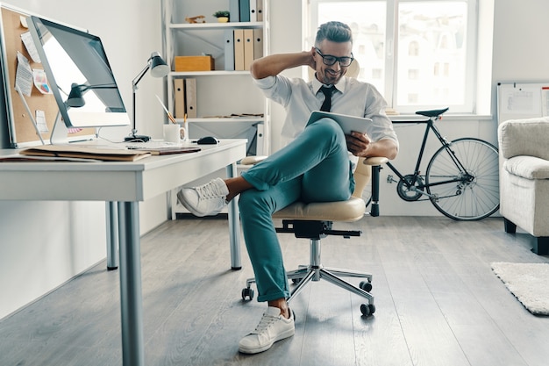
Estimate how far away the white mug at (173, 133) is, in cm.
230.9
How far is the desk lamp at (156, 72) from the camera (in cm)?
248.2
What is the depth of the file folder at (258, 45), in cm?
401.6
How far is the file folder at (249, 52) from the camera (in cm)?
401.2
